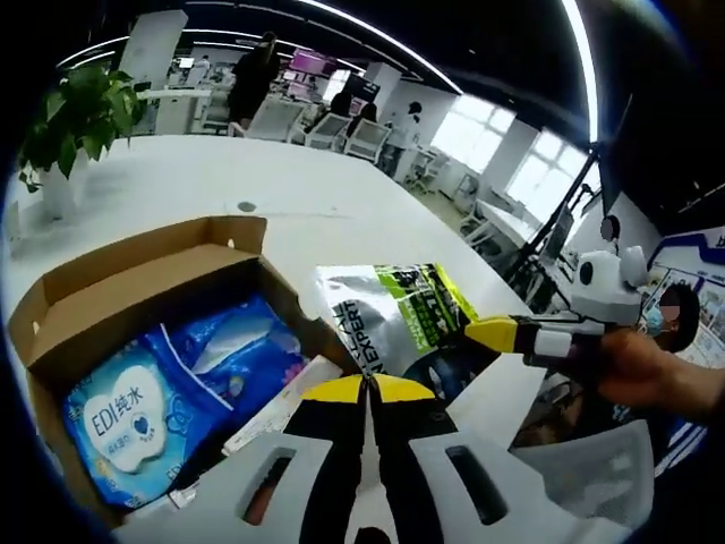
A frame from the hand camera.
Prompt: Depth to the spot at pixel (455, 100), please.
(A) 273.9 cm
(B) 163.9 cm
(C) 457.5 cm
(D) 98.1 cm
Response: (C)

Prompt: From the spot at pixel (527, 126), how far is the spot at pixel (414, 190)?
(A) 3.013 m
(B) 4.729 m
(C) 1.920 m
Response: (A)

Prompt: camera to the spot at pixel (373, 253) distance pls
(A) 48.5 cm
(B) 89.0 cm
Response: (A)

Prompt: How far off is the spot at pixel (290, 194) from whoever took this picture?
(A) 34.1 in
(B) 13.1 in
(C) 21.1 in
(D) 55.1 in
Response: (C)

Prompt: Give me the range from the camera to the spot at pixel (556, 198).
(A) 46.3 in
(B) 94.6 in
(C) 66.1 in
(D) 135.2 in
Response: (D)

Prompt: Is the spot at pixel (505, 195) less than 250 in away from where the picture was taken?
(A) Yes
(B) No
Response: (A)

